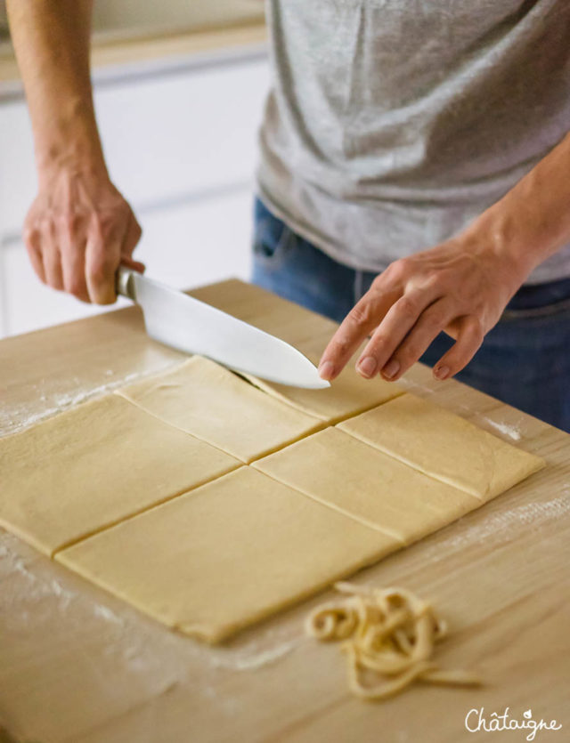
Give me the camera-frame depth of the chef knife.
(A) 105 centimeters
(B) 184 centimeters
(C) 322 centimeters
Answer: (A)
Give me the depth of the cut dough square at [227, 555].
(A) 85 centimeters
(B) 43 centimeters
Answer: (A)
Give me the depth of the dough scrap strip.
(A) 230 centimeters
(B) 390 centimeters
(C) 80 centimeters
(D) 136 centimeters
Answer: (C)
